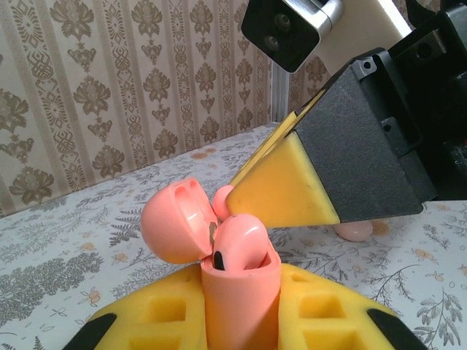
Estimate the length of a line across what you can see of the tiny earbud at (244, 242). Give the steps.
True size: about 1.5 cm
Edge pixels: (214, 242), (268, 242)
Size in pixels = 268 - 214 = 54 px
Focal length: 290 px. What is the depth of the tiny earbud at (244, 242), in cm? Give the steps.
Depth = focal length * true size / size in pixels = 290 * 1.5 / 54 = 8.1 cm
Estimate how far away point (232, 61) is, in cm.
76.7
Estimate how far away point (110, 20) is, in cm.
52.4
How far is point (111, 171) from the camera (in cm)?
60.9
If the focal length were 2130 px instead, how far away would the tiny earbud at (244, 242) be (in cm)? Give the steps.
Depth = focal length * true size / size in pixels = 2130 * 1.5 / 54 = 59.2 cm
